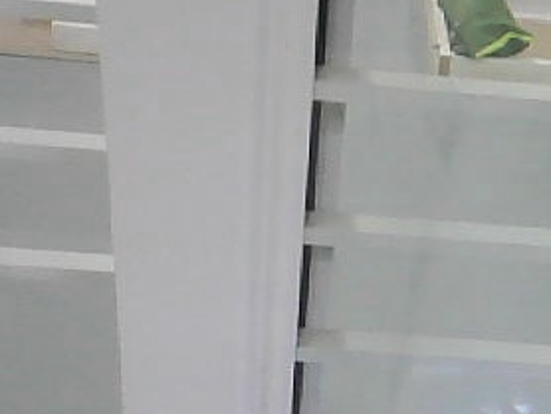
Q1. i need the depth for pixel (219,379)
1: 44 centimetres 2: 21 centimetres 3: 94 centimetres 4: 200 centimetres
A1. 1

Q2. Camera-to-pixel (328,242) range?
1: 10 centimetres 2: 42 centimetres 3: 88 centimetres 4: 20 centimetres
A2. 2

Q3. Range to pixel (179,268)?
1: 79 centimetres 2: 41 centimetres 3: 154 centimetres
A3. 2

